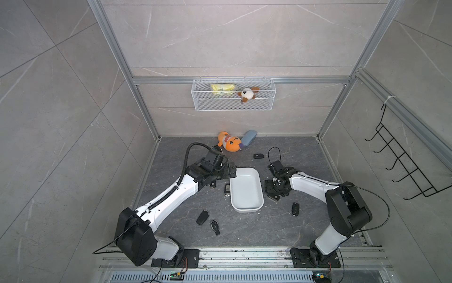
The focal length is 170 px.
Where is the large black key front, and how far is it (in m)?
(203, 216), 0.866 m
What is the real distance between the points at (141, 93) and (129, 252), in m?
0.872
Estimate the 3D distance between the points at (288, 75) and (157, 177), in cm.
94.8
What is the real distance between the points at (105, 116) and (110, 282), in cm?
69.9
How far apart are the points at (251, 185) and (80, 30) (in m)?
0.994
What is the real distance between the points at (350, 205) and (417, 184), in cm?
35.2
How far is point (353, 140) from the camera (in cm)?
97.1
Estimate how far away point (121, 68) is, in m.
0.868
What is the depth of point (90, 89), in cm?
67.3
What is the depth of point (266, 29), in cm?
76.3
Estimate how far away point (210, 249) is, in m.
0.786
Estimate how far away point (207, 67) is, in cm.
89.5
